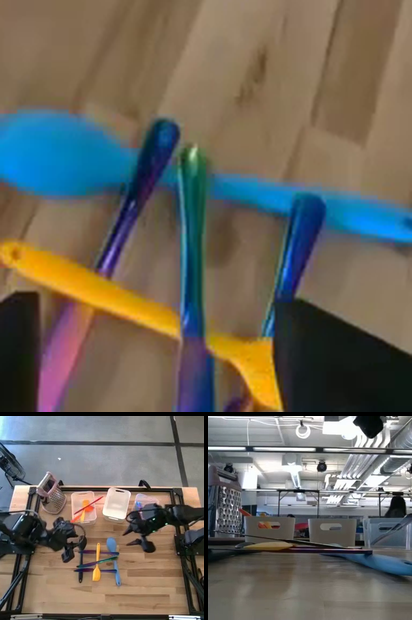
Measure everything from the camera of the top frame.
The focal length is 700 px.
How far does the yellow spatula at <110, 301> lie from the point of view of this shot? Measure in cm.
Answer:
Its depth is about 37 centimetres.
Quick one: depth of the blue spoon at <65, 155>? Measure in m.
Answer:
0.42 metres, roughly.
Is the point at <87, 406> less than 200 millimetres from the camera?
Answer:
No.
